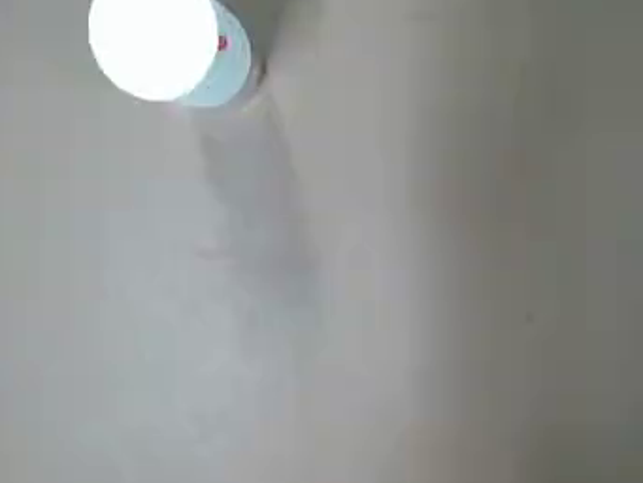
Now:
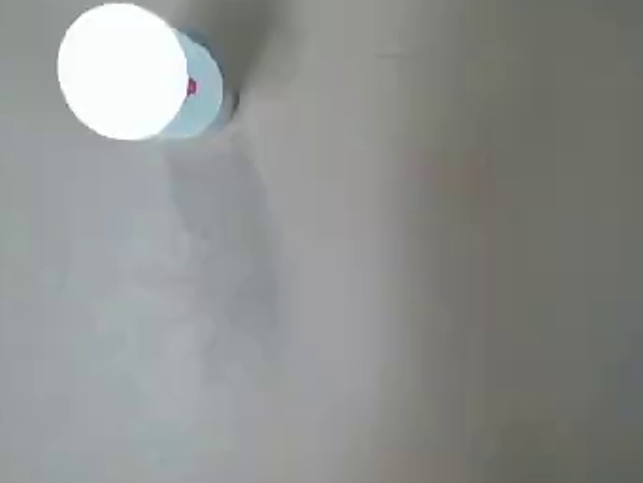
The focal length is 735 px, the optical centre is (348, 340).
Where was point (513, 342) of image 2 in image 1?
[543, 311]
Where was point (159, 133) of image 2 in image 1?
[191, 92]
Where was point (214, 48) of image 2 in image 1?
[240, 15]
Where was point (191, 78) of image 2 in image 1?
[221, 34]
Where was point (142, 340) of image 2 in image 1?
[170, 314]
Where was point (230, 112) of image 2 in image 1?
[258, 81]
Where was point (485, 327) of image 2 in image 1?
[514, 296]
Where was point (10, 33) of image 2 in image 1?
[36, 7]
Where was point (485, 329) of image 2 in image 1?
[514, 298]
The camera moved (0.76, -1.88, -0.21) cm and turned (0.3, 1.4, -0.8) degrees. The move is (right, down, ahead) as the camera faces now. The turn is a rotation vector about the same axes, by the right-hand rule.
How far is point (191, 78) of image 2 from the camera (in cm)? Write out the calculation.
In image 1: (221, 34)
Lens distortion: small
Corrected for the turn = (221, 34) rotated by (-0.3, -1.4, 0.8) degrees = (207, 35)
Parallax in y = 35 - 78 = -43 px
Pixels from centre = 35 - 340 = -305 px
Depth = (focal length * move down - pixels from centre * move ahead) / parallax = (735 * (-1.88) - (-305) * (-0.21)) / (-43) = (-1381.8 - 64.05) / (-43) = -1445.85 / (-43) = 33.6 cm
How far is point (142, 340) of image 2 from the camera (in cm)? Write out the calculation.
In image 1: (170, 314)
Lens distortion: small
Corrected for the turn = (170, 314) rotated by (-0.3, -1.4, 0.8) degrees = (151, 315)
Parallax in y = 315 - 340 = -25 px
Pixels from centre = 315 - 340 = -25 px
Depth = (focal length * move down - pixels from centre * move ahead) / parallax = (735 * (-1.88) - (-25) * (-0.21)) / (-25) = (-1381.8 - 5.25) / (-25) = -1387.05 / (-25) = 55.5 cm
